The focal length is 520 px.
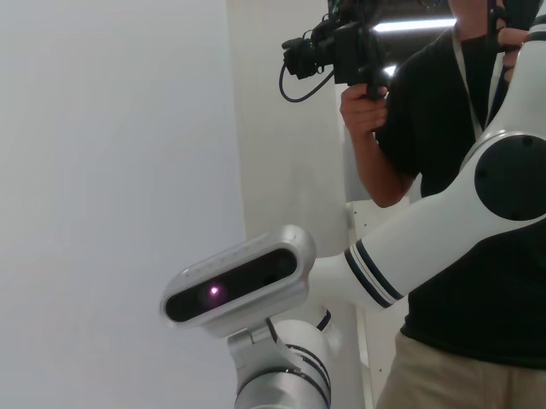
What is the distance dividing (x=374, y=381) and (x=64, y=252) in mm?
1247

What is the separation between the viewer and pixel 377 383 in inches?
64.93

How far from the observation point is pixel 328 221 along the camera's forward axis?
1594 millimetres

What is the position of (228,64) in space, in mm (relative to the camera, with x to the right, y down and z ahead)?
(-57, -209, 762)

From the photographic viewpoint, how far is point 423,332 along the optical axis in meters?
0.917

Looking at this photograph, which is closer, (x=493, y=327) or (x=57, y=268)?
(x=57, y=268)

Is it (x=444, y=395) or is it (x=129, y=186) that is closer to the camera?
(x=129, y=186)

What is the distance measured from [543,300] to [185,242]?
21.64 inches

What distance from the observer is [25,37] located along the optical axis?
72.5cm

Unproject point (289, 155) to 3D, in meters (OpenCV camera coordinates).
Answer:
(0.061, -0.141, 1.419)

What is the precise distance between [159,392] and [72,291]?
18.3 centimetres

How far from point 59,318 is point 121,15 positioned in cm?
43.0

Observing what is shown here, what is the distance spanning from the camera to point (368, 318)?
1633 millimetres

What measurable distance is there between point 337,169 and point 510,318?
90.9 centimetres

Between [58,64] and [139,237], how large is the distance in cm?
26.5

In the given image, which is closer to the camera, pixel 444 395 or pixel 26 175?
pixel 26 175

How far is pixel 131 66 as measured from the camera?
2.431ft

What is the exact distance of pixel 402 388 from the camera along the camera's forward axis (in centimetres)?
91.6

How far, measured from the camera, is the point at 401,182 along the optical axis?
97.1 centimetres

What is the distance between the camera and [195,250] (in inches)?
29.08

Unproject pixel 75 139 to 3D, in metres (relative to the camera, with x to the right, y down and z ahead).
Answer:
(-0.265, -0.094, 0.725)
